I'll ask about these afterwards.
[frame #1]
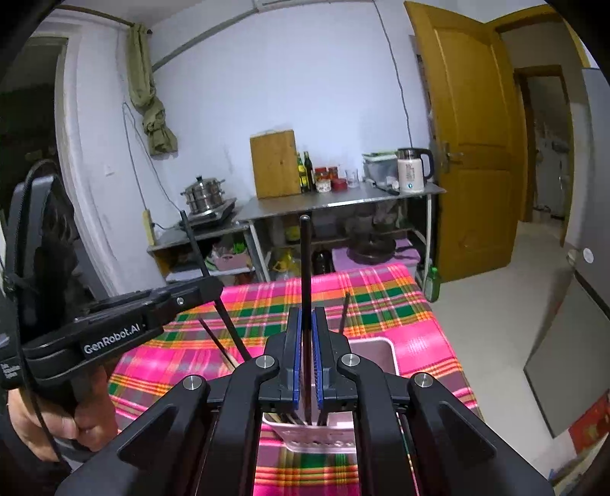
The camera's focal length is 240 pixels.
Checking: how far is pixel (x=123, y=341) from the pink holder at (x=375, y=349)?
0.26 meters

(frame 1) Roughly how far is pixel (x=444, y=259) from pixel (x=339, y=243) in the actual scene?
0.76 meters

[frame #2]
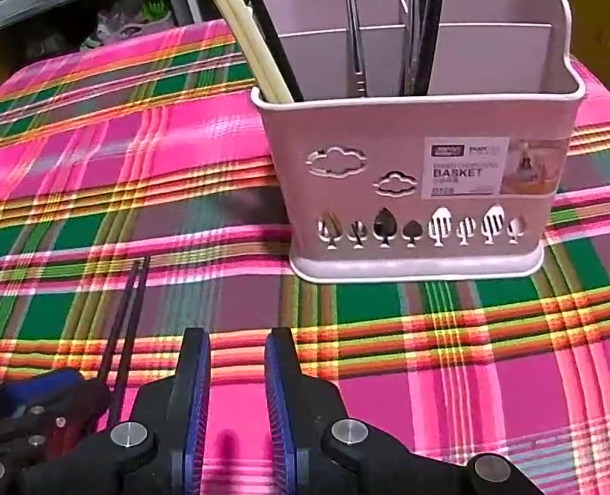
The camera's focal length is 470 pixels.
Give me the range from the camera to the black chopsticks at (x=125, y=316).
0.26 meters

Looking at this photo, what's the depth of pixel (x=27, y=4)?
1.09 meters

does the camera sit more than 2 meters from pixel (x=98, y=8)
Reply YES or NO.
NO

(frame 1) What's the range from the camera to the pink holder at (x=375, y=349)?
0.26 meters

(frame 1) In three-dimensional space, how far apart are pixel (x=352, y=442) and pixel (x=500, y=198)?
1.79 meters

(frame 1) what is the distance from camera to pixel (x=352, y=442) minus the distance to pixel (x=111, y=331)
0.15 meters

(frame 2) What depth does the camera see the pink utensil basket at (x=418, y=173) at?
0.20 meters

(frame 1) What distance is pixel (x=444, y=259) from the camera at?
1.41 meters

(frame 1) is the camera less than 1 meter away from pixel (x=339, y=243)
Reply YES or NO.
NO

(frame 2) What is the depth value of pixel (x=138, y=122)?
0.41 meters

